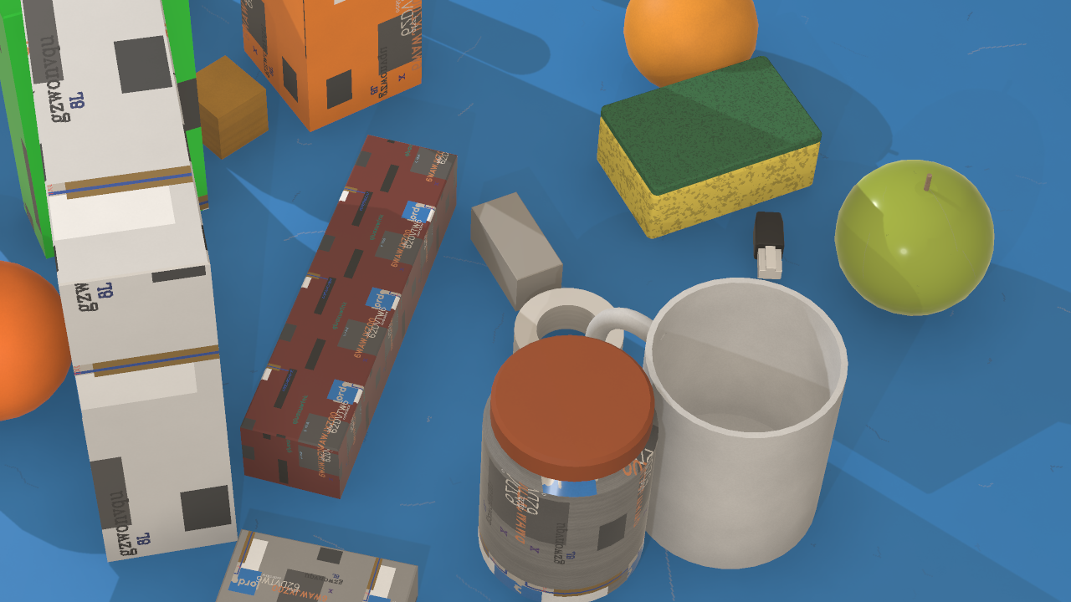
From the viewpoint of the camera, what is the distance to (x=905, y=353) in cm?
120.7

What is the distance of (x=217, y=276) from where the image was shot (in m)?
1.221

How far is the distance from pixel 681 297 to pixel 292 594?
8.60 inches

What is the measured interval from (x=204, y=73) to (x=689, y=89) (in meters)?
0.253

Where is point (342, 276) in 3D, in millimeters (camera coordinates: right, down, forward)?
(-93, -12, 1172)

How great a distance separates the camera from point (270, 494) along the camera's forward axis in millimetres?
1138

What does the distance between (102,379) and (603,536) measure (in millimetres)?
228

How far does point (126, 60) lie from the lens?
1034 mm

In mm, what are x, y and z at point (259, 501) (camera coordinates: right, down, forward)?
(-129, 94, 1136)

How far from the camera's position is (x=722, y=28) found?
1.267 m

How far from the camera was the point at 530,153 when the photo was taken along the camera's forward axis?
1.282 metres

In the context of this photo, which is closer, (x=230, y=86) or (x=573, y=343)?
(x=573, y=343)

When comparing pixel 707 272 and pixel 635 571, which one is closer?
pixel 635 571

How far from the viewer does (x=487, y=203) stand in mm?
1225

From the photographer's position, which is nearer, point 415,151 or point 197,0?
point 415,151

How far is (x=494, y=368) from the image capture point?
1191 mm

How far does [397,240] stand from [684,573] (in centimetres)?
21.8
